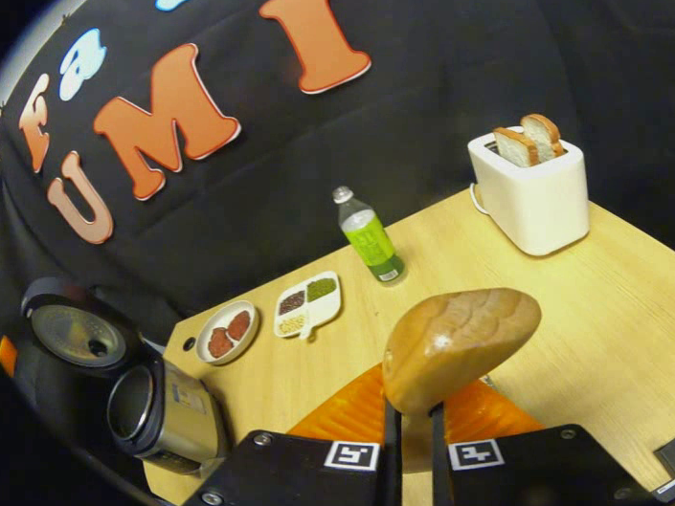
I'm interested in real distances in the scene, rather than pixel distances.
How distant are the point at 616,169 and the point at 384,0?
0.738 metres

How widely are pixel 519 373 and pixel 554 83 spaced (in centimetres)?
77.0

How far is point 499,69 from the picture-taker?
0.515m

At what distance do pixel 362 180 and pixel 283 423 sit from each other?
58.0 cm

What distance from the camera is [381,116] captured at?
23.54 inches

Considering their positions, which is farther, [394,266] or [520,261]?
[394,266]

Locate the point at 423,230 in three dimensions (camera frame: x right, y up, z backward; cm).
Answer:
(17.6, 5.3, -61.3)

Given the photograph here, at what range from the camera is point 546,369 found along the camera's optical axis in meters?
0.257

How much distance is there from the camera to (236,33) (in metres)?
0.473

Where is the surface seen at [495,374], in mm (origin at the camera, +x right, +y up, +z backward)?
(169, -164, -293)

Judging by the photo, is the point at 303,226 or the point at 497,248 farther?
the point at 303,226

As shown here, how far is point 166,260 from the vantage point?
0.811 meters

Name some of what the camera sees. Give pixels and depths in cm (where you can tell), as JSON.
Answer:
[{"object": "clear bottle", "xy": [368, 234]}, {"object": "round dish", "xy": [227, 332], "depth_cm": 65.7}, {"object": "rice cooker", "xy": [164, 414]}, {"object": "white toaster", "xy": [532, 193], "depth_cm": 31.5}, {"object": "table", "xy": [638, 332], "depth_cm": 20.5}]

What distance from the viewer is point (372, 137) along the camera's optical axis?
2.055 feet

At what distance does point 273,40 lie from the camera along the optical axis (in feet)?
1.610

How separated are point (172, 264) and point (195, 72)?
1.908ft

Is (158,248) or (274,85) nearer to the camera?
(274,85)

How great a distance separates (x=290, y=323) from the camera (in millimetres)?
568
